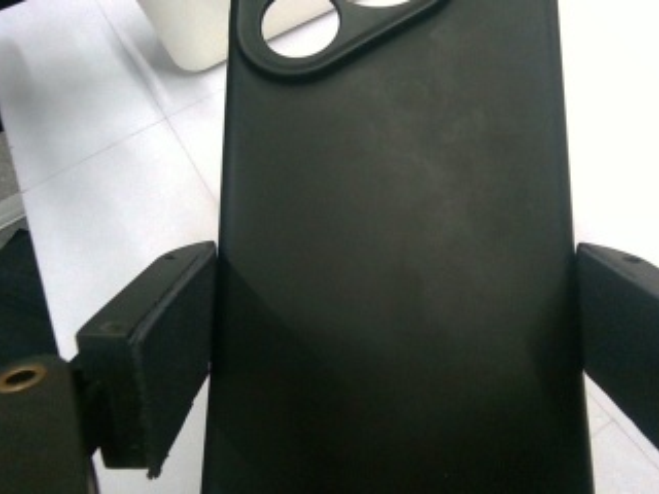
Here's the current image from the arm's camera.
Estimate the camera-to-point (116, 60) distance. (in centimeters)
36.8
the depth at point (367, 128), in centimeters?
8.4
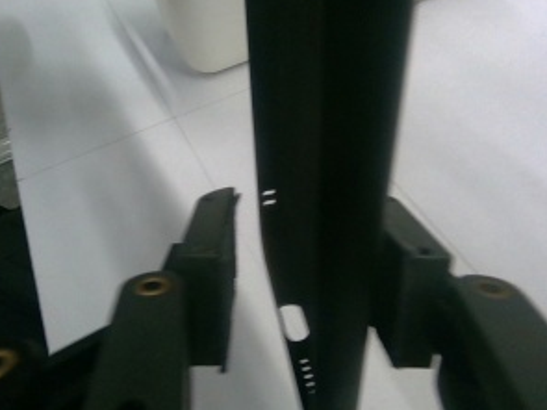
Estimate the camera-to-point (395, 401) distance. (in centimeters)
17.3
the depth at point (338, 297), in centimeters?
6.9
